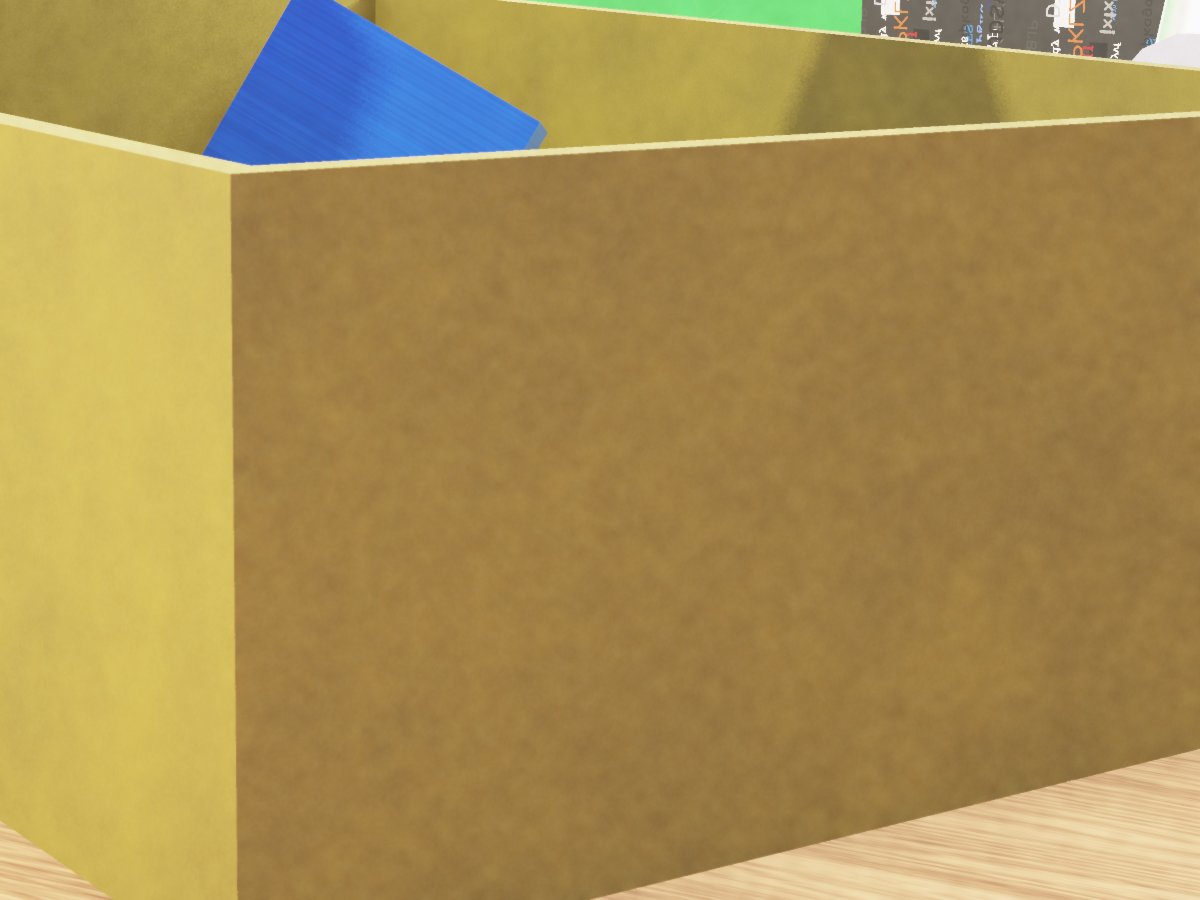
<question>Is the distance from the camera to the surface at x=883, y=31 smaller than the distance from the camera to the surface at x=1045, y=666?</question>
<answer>No.</answer>
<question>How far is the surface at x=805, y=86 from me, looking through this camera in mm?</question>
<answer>Roughly 1005mm.</answer>
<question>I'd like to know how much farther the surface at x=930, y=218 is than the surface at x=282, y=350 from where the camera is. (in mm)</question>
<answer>Looks like 96mm.</answer>
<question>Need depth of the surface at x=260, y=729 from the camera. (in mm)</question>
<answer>Somewhere near 574mm.</answer>
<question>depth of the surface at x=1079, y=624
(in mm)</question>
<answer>Maybe 712mm.</answer>
